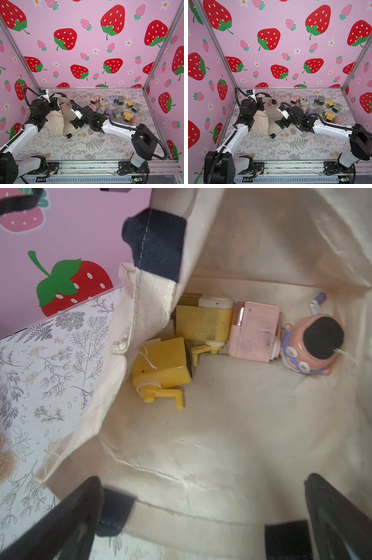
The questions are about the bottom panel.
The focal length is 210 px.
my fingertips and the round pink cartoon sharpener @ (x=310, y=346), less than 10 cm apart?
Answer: No
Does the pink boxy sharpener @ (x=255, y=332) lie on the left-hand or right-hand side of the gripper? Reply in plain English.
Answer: With respect to the fingers, the pink boxy sharpener @ (x=255, y=332) is located on the right.
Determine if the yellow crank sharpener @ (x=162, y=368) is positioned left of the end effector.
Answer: Yes
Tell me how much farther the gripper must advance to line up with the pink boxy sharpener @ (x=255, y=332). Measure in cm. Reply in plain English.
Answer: Depth-wise, along the approach, the pink boxy sharpener @ (x=255, y=332) lies in front of the fingers by 21.6 cm.
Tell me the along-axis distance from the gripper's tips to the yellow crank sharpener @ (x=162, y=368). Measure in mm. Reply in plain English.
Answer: The approach depth from the fingertips to the yellow crank sharpener @ (x=162, y=368) is about 195 mm.
